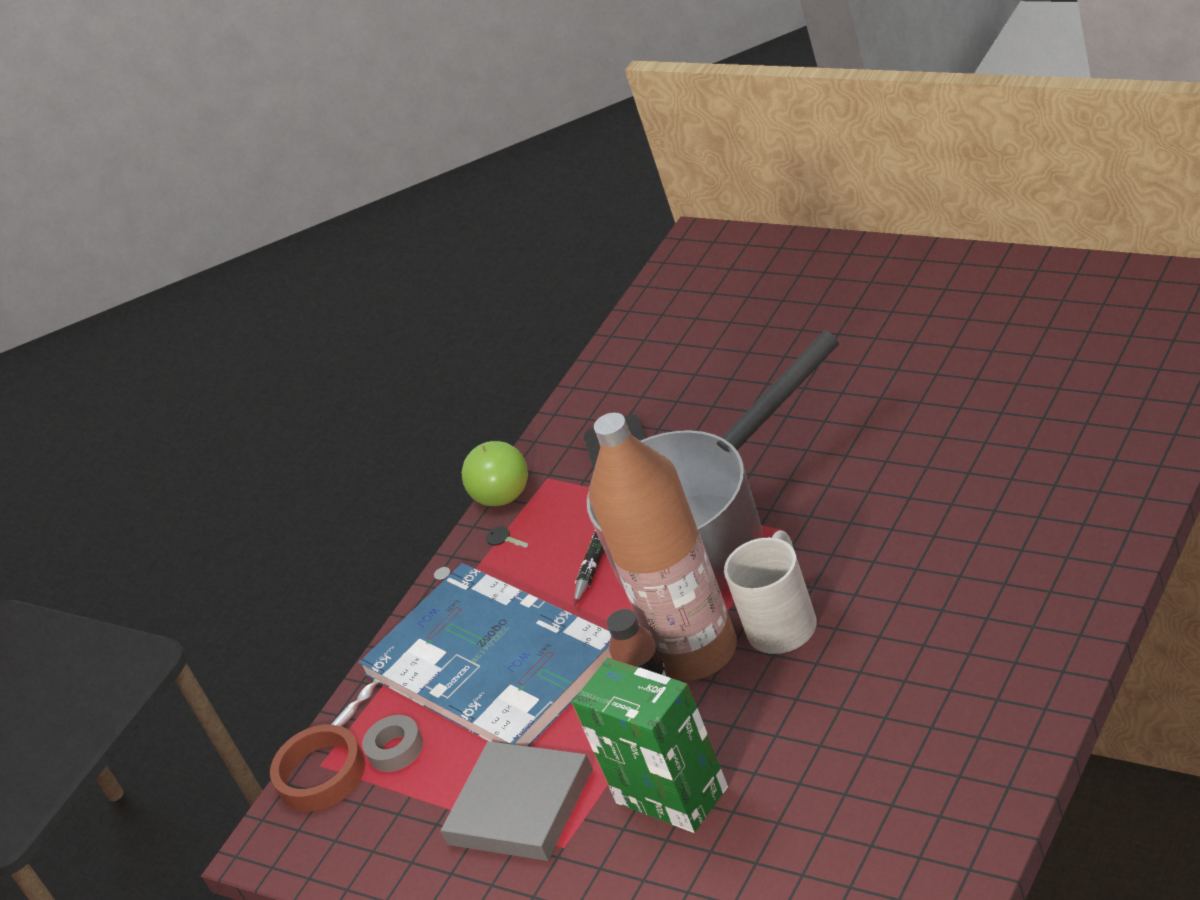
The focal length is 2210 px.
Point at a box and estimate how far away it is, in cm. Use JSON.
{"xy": [650, 743], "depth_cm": 200.2}
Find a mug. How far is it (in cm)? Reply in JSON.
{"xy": [771, 594], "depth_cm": 216.4}
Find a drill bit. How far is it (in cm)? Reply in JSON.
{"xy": [354, 705], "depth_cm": 232.8}
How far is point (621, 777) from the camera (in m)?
2.085
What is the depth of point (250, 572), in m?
4.092
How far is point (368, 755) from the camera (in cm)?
225.0
